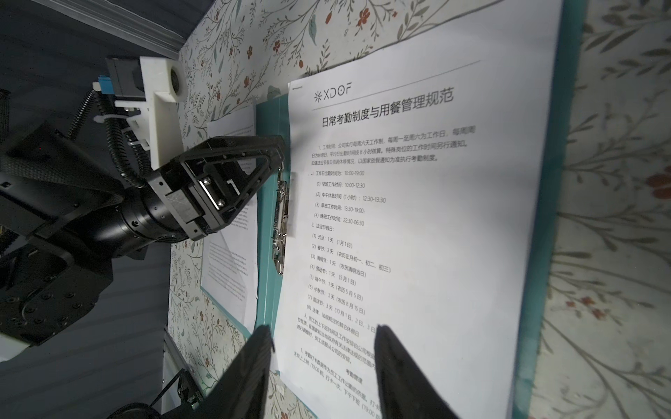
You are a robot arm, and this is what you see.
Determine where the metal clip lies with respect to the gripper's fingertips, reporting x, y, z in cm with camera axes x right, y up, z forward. [-4.5, 7.0, 17.5]
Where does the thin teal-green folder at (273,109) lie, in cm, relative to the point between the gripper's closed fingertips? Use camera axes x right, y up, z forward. [-6.2, 16.3, 20.6]
